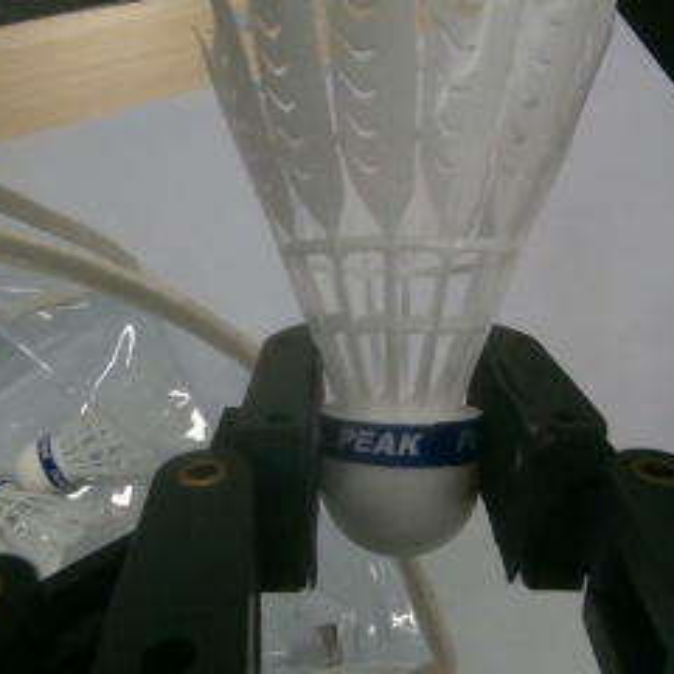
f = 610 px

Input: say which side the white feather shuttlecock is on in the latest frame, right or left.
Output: Left
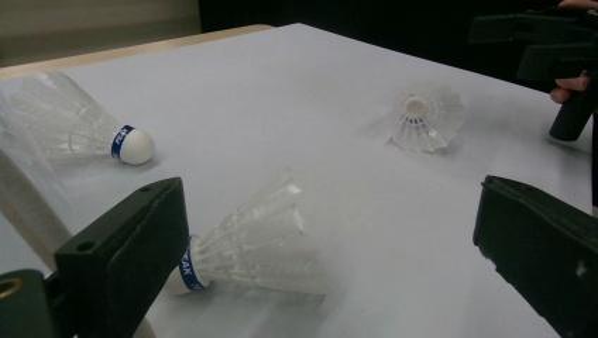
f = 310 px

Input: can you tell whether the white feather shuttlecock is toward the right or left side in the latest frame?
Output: Right
